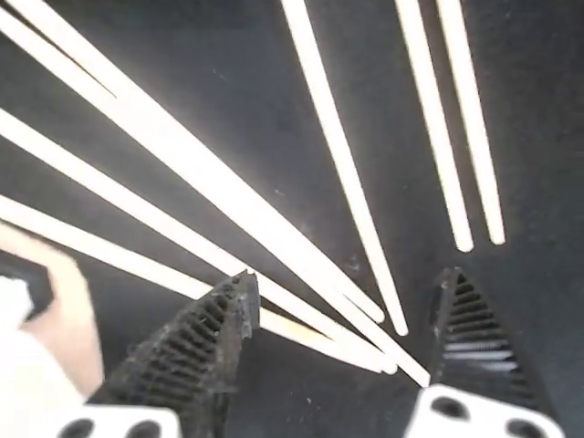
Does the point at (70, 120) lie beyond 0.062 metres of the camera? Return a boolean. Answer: true
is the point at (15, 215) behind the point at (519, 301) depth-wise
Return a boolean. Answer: false
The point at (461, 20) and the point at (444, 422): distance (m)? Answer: approx. 0.106 metres
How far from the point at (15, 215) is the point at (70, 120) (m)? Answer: approx. 0.035 metres
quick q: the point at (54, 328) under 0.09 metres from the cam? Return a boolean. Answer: false
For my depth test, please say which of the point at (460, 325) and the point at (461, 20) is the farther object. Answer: the point at (461, 20)
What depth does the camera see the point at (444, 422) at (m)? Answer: approx. 0.071 metres
